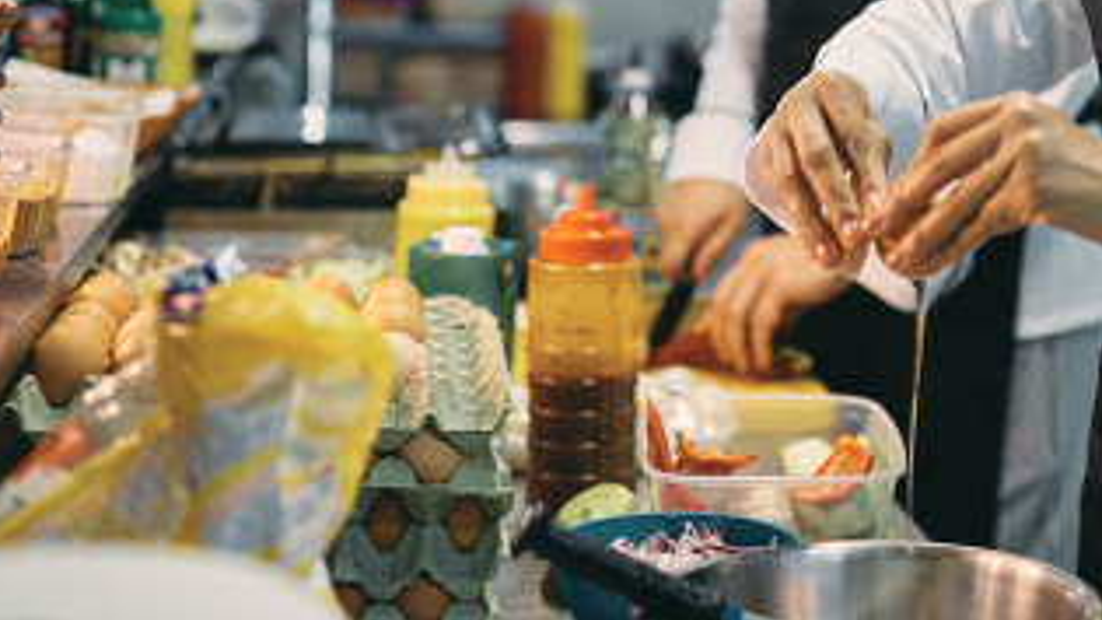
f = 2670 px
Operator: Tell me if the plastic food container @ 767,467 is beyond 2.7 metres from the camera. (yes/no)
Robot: no
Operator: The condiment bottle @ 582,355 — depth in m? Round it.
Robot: I'd estimate 1.9 metres.
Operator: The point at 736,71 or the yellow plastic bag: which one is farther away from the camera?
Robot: The more distant is the point at 736,71.
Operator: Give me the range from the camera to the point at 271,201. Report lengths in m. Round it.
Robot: I'd say 2.7 metres.
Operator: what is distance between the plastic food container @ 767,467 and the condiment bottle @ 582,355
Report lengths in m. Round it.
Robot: About 0.2 metres, straight-line.
